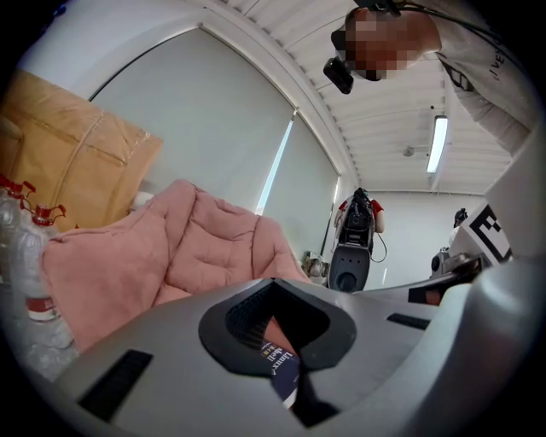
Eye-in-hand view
The spot at pixel 219,247 lies at roughly 0.56 metres from the camera.
Along the camera's viewing axis, the spot at pixel 304,131 is 1.66 metres out.
The range from the camera to the spot at pixel 386,208 is 2.57 metres.
When the spot at pixel 262,124 and the spot at pixel 212,227 are compared by camera distance, the farther is the spot at pixel 262,124.
